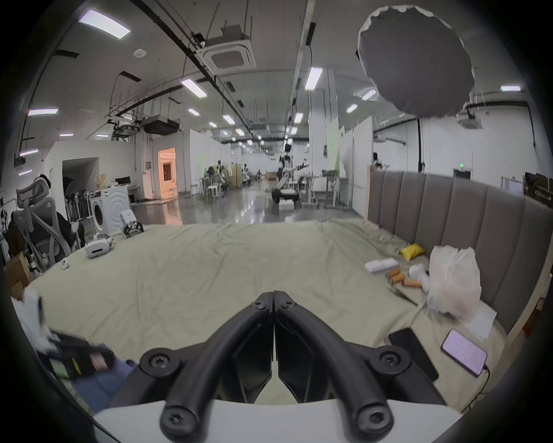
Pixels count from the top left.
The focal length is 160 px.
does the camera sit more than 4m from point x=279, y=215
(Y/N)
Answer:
N.
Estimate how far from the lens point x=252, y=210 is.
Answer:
3.69m.
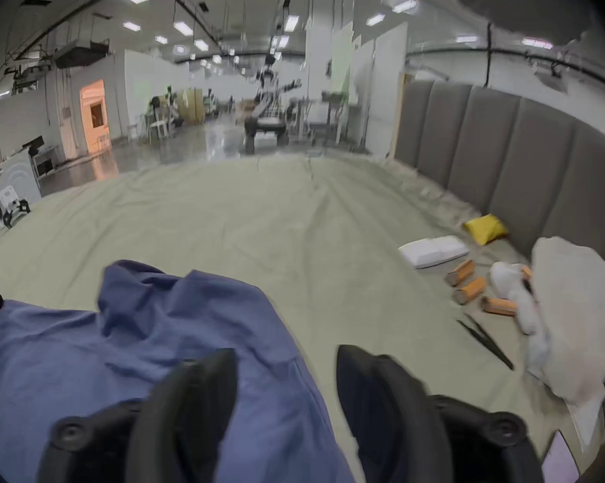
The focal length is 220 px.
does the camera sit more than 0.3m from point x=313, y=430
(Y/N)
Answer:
N.
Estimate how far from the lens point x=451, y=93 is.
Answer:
0.46m.
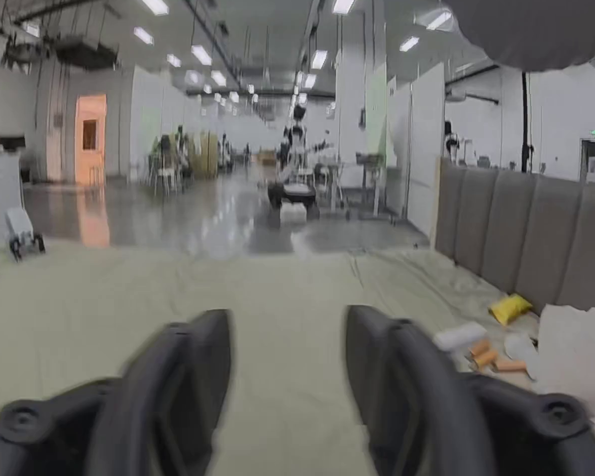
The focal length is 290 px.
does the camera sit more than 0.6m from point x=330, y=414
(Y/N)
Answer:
N.
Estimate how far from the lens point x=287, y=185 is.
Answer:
4.09m.
